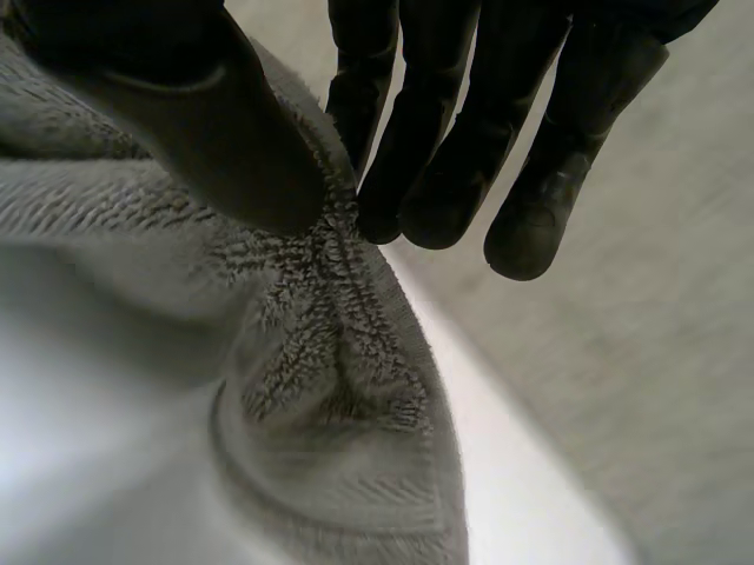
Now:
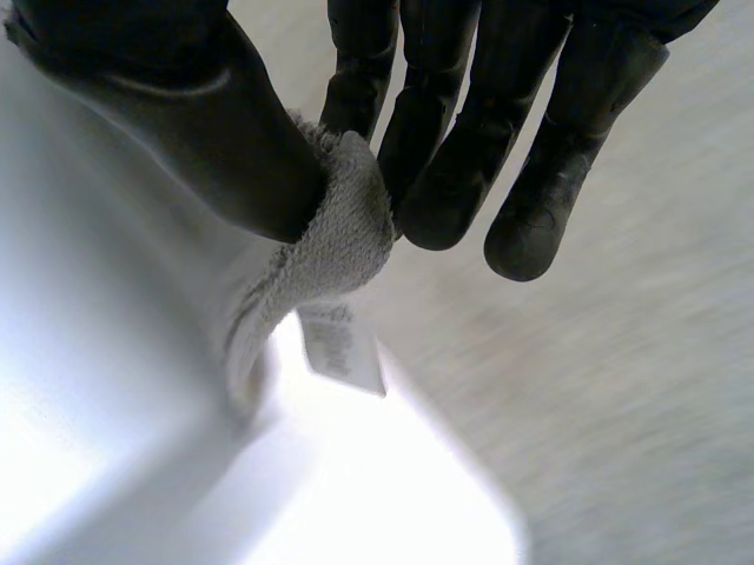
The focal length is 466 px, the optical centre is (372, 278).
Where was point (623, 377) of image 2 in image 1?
[742, 405]
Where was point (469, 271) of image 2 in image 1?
[583, 300]
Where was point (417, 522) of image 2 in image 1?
[542, 533]
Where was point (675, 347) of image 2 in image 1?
out of view
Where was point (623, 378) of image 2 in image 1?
[742, 406]
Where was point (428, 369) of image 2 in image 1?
[538, 391]
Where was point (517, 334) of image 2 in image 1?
[630, 361]
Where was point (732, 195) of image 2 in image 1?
out of view
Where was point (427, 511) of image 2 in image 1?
[548, 525]
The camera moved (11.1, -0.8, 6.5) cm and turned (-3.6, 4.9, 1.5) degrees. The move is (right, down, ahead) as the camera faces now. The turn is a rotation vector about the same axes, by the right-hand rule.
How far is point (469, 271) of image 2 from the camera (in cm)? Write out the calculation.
Same point in image 1: (583, 300)
Lens distortion: small
With the camera's turn undone = (583, 300) rotated by (3.6, -4.9, -1.5) degrees = (537, 266)
Parallax in x = 537 - 469 = 68 px
Pixels from centre = 537 - 372 = 165 px
Depth = (focal length * move right - pixels from centre * move ahead) / parallax = (466 * 11.1 - 165 * 6.5) / 68 = (5172.6 - 1072.5) / 68 = 4100.1 / 68 = 60.3 cm
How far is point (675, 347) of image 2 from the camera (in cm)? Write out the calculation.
Same point in image 1: out of view, so can't triangulate
Depth: about 52.5 cm
